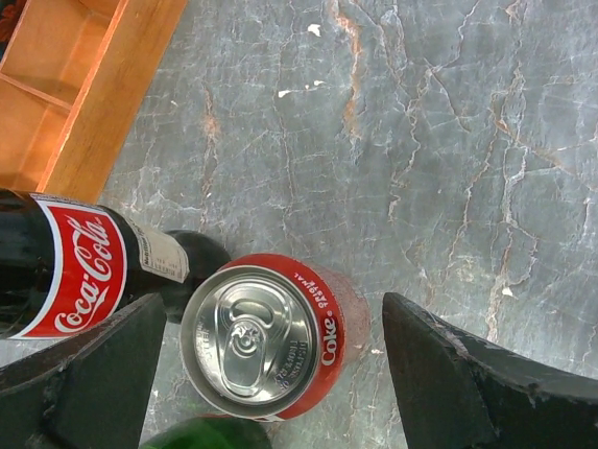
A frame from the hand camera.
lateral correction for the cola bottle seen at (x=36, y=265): Left 7.9 centimeters.
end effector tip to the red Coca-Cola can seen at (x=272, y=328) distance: 1.0 centimeters.
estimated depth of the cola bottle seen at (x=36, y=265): 13.5 centimeters.
